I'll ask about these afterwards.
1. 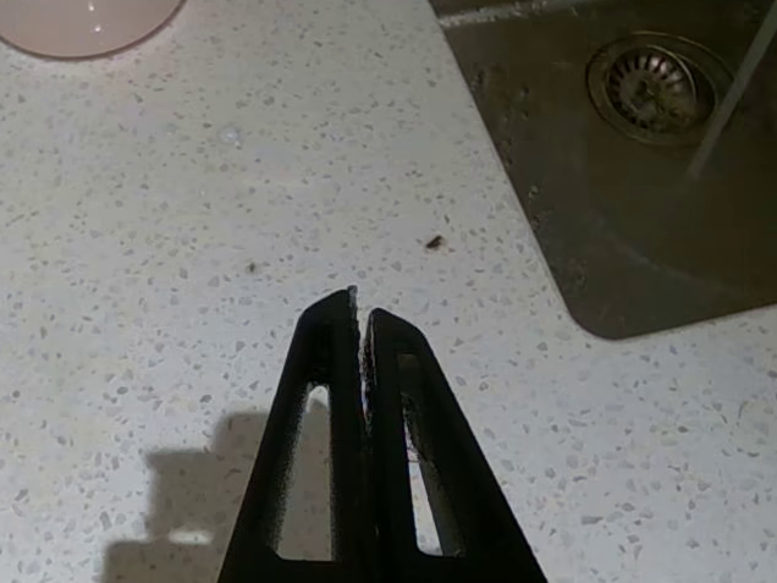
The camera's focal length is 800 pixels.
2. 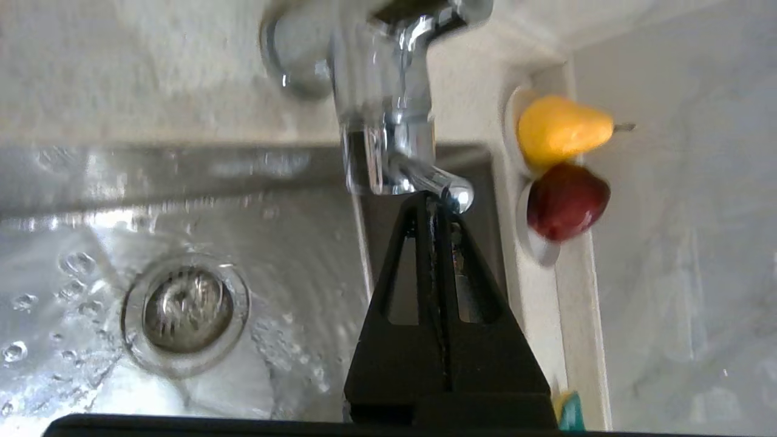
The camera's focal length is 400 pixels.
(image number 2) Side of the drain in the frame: left.
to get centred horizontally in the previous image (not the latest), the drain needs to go left.
